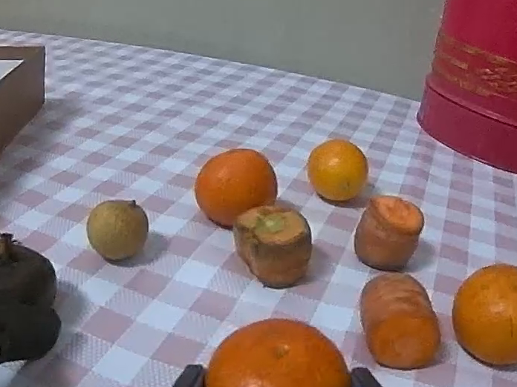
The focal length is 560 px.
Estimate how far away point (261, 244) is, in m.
0.22
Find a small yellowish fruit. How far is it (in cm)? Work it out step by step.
Position in the image: (116, 230)
Edge pixels: (117, 199), (117, 264)
Span in the image = 264 - 199 = 65 px
Physical span ≈ 2.7 cm
Depth = focal length · physical span / span in the image = 560 · 2.7 / 65 = 23.3 cm
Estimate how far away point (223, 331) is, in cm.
20.4
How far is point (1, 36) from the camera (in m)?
0.57
